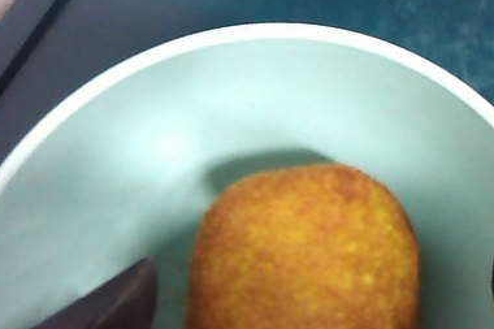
Quick check: is the hand left or right of the teal-green bowl at <111, 182> in the frame?
right

Would a 4.9 centimeters forward shift leave the gripper's fingertips short of the teal-green bowl at <111, 182>?
no

What's the vertical direction in the image for the gripper to approach the teal-green bowl at <111, 182>?
up

